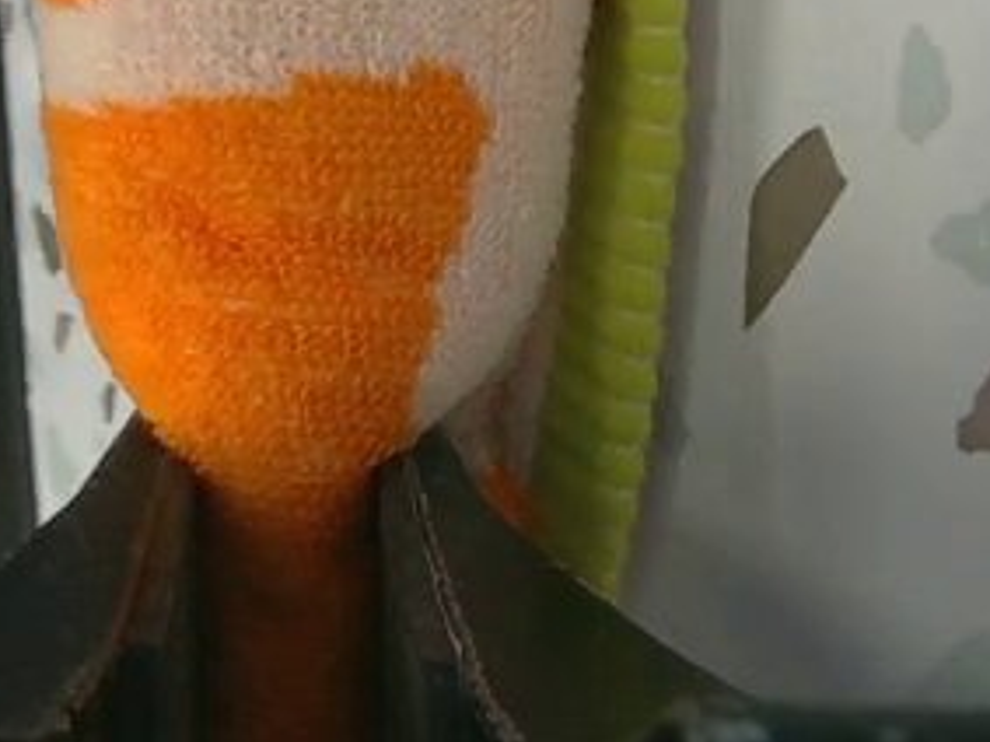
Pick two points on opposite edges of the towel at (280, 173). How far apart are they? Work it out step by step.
True span ≈ 4.5 cm
Opposite edges: (51, 155), (563, 196)
Apparent span = √((563 − 51)² + (196 − 155)²) = 514 px
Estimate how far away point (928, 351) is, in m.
0.105
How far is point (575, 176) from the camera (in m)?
0.128
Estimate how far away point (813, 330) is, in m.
0.115
